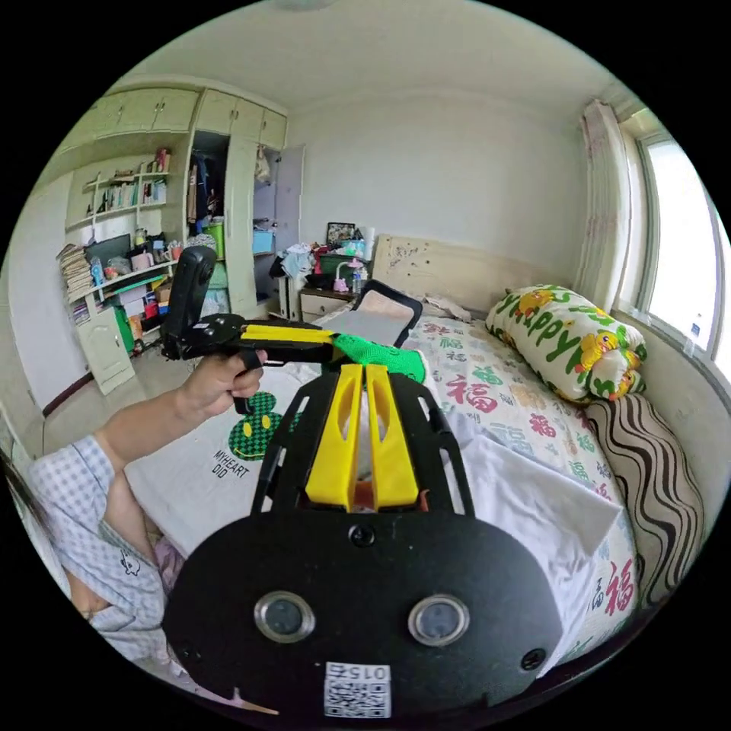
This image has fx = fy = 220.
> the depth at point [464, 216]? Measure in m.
1.59 metres
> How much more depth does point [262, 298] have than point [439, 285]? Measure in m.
0.76 metres
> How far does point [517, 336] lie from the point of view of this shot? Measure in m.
1.12 metres
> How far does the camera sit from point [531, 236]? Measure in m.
1.42 metres
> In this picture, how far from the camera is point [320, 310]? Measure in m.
1.91 metres
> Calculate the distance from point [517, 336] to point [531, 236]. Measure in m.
1.24 metres
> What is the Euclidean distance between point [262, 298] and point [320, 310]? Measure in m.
1.31 metres
